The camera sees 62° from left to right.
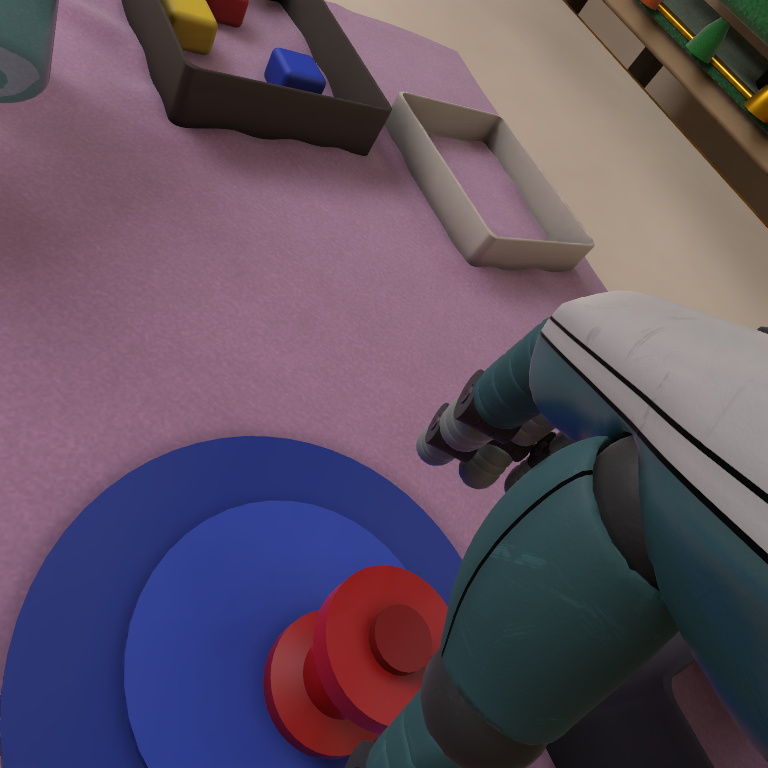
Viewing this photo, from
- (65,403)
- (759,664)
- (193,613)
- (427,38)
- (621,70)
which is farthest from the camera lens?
(621,70)

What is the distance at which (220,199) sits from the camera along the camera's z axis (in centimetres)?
37.6

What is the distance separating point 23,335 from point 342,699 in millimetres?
196

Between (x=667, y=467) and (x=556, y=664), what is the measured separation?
0.033 meters

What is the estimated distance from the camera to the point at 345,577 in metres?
0.258

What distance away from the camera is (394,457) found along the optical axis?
1.061ft

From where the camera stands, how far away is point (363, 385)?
0.343 metres

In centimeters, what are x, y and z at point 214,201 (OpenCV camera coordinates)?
(-9.8, -10.6, 37.3)

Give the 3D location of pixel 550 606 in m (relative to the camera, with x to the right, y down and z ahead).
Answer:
(0.022, 0.030, 0.086)

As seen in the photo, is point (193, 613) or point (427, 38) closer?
point (193, 613)

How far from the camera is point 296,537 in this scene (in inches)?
10.15

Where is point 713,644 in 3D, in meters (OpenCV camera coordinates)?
(0.034, 0.027, 0.066)

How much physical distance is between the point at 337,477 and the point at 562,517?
0.209 m

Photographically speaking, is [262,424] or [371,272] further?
[371,272]

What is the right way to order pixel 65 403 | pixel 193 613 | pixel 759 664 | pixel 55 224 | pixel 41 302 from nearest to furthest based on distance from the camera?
pixel 759 664 < pixel 193 613 < pixel 65 403 < pixel 41 302 < pixel 55 224

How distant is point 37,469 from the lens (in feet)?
0.780

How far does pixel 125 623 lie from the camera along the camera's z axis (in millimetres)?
214

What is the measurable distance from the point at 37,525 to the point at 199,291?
5.59 inches

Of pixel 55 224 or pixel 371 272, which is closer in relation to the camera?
pixel 55 224

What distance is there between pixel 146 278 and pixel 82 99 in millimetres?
136

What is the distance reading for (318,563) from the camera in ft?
0.838

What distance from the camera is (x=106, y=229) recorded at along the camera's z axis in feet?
1.054

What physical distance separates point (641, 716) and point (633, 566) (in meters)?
0.182
